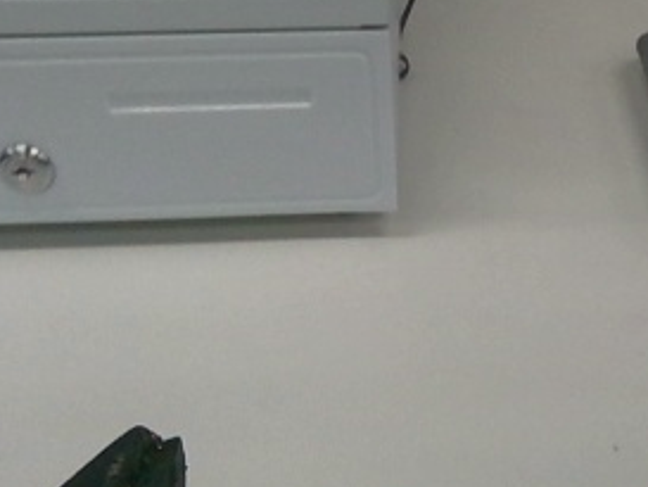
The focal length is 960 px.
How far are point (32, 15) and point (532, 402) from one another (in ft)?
0.781

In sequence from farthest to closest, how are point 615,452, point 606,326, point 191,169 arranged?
point 191,169 → point 606,326 → point 615,452

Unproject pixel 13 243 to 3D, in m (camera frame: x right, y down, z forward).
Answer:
(-0.135, 0.000, 0.449)

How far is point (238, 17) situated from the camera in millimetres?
378

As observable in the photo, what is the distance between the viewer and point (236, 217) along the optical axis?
0.452 meters

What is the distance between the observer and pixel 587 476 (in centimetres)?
29.7

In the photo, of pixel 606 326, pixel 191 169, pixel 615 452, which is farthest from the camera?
pixel 191 169

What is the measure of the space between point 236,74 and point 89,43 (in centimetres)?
5.7

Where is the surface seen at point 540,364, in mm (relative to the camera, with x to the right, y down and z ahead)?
(79, 45, 346)

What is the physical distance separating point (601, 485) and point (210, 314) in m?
0.170

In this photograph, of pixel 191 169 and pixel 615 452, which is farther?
pixel 191 169

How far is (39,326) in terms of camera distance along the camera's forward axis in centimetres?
39.2

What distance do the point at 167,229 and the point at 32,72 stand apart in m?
0.091

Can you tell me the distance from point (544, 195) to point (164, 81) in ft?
0.597

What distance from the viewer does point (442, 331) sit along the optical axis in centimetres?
36.9

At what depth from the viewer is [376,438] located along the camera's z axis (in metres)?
0.321

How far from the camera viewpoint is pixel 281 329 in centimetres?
37.7

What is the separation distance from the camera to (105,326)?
388mm

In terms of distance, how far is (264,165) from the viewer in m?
0.411

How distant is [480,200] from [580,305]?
0.094m

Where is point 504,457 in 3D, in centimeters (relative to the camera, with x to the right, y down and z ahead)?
(5.9, 7.0, 30.8)

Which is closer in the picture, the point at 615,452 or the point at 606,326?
the point at 615,452
